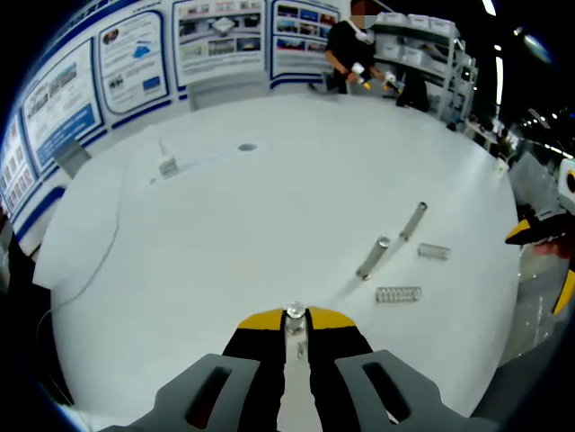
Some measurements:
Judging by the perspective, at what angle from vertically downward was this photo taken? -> 44 degrees
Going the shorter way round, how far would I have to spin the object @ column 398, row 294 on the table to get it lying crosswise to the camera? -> 7 degrees
